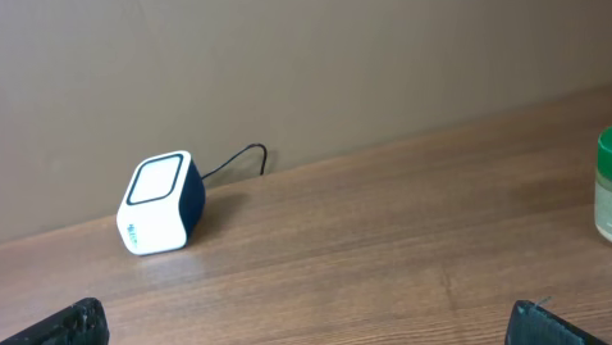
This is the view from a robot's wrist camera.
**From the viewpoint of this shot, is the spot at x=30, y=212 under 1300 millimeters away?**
yep

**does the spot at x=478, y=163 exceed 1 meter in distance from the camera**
nope

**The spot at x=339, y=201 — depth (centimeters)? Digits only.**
50.8

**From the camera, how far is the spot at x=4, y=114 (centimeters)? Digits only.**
62.9

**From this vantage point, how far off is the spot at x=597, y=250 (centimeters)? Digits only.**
32.8

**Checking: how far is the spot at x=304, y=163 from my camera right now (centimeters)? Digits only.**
65.3

